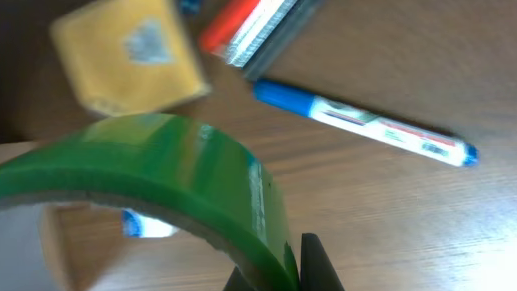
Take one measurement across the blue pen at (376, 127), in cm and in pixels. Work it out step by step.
Physical size ≈ 14.0 cm
Edges: (254, 88), (477, 159)
Size in the image = √((477 − 254)² + (159 − 88)²) = 234 px
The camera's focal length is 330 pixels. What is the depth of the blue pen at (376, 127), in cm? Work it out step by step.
Distance from the camera = focal length × physical size / size in the image = 330 × 14.0 / 234 = 19.7 cm
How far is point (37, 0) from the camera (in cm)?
23.9
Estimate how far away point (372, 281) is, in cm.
22.0
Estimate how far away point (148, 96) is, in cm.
21.8
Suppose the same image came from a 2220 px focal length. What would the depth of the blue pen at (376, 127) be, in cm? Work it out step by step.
Distance from the camera = focal length × physical size / size in the image = 2220 × 14.0 / 234 = 132.8 cm
